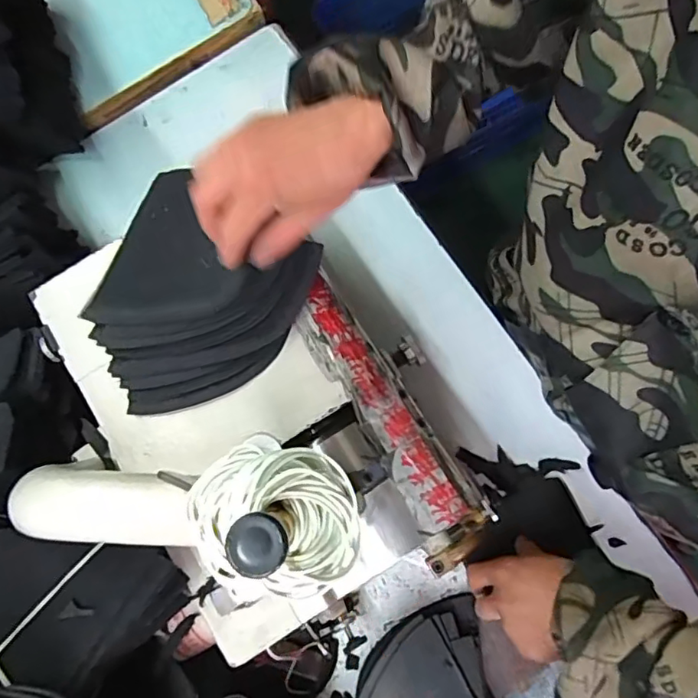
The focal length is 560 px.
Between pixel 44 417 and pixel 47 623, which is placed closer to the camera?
pixel 47 623

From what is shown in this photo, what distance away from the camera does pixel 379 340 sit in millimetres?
581

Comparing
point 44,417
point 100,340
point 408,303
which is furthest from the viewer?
point 408,303

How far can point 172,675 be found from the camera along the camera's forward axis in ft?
1.27

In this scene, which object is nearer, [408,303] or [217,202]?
[217,202]

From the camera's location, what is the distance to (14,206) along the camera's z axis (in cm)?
50.9

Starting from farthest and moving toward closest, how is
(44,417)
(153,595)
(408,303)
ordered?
(408,303)
(44,417)
(153,595)

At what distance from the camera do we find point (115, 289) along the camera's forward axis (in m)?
0.43

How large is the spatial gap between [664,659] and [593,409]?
0.17 m

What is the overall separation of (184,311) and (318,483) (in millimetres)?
215

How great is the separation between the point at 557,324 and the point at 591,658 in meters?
0.22

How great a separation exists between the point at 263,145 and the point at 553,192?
0.18 m

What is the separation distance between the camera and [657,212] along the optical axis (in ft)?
0.92

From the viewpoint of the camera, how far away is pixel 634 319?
1.107 ft

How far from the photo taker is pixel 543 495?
0.55 metres

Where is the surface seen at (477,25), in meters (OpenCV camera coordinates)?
(0.077, -0.195, 0.337)

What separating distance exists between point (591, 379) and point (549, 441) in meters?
0.22

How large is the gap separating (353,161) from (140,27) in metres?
0.47

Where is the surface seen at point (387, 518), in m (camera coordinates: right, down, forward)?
(0.029, 0.127, 0.419)

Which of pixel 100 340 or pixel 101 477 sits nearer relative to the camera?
pixel 101 477

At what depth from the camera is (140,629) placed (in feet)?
1.23

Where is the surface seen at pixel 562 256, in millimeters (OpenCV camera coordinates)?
(127, -56, 335)

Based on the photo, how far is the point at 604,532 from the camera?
535mm
